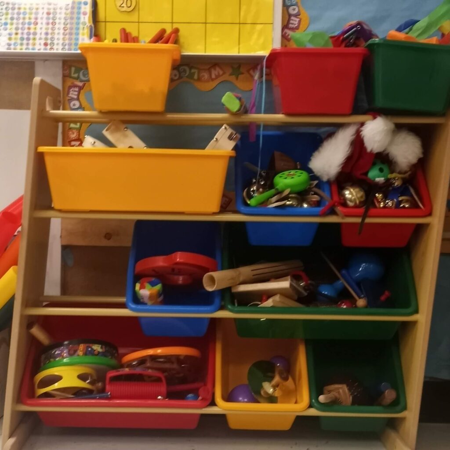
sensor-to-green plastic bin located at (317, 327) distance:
1.48 m.
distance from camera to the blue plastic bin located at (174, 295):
1.58 m.
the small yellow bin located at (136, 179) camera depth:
1.40 m.
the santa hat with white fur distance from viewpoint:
1.42 m.
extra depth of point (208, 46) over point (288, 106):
0.22 m.
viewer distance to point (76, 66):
1.63 m.
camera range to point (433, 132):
1.46 m.
